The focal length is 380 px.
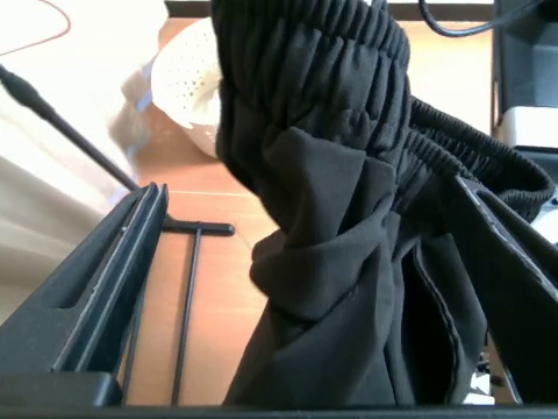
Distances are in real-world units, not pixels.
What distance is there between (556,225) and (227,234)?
1.01 metres

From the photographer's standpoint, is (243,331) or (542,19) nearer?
(542,19)

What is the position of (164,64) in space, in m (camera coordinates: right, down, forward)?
(-0.365, -0.462, 1.196)

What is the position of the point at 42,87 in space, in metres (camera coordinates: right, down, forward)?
(-0.557, -0.286, 0.876)

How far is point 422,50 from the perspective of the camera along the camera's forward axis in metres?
1.45

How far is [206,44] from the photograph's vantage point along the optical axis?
127.0cm

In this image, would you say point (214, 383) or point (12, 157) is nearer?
point (12, 157)

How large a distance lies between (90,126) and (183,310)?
63.6cm

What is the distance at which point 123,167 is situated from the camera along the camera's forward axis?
1.34 metres

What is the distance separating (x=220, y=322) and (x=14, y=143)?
2.454ft

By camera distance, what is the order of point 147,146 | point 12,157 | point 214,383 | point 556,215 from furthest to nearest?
point 147,146 → point 214,383 → point 12,157 → point 556,215

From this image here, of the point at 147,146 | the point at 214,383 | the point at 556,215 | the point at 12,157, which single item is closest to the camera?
the point at 556,215

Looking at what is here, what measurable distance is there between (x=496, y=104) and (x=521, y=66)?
49 millimetres

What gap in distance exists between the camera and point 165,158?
1.42 meters

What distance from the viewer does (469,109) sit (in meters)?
1.36

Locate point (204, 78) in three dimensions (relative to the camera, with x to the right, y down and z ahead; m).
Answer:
(-0.273, -0.477, 1.370)

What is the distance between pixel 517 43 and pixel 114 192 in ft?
4.06

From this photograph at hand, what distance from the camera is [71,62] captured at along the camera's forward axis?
970 millimetres

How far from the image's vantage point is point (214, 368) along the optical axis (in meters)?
1.16

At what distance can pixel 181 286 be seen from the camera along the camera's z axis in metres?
1.25

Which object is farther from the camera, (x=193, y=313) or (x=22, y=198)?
(x=193, y=313)

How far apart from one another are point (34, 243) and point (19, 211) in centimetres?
9.0

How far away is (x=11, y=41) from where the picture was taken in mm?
768
